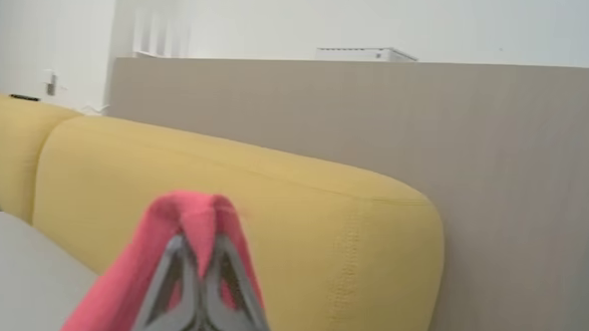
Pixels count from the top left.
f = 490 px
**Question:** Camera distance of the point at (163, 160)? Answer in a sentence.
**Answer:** The point at (163, 160) appears at a camera distance of 1.009 m.

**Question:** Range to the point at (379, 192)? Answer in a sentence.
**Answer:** Measured from the camera, the point at (379, 192) is 0.779 m away.

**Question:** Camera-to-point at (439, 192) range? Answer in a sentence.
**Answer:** The camera sees the point at (439, 192) at a depth of 0.946 m.

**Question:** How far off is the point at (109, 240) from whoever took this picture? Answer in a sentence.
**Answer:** From the lens, the point at (109, 240) is about 1.069 m away.

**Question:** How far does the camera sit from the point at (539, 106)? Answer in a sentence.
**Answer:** Relative to the camera, the point at (539, 106) sits at a depth of 0.859 m.

